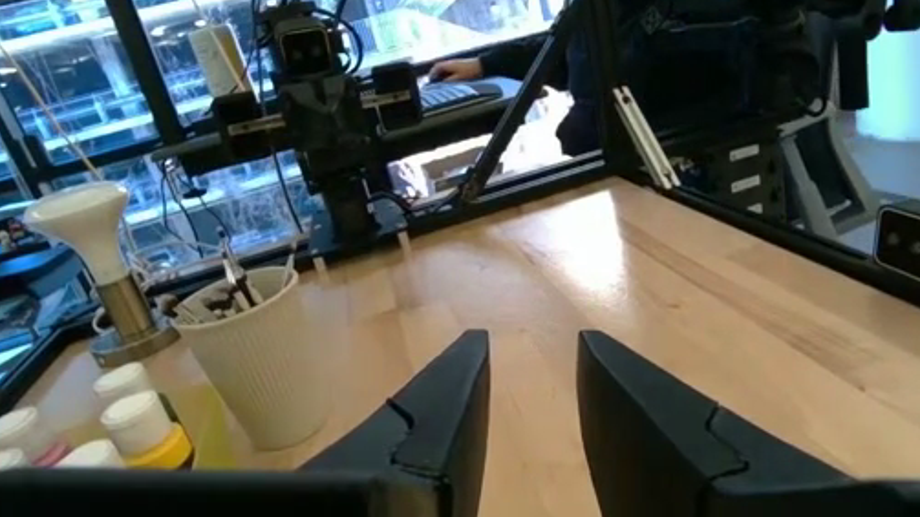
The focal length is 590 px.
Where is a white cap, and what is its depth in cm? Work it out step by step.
Pixel: (134, 419)
Edge pixels: (124, 399), (150, 447)
Size in the image = sqrt((150 - 124)^2 + (447 - 399)^2) = 55 px
True size ≈ 2.8 cm
Distance = focal length * true size / size in the image = 590 * 2.8 / 55 = 30.0 cm
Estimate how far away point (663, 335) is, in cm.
43.0
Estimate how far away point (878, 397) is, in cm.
32.4
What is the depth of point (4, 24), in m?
3.047
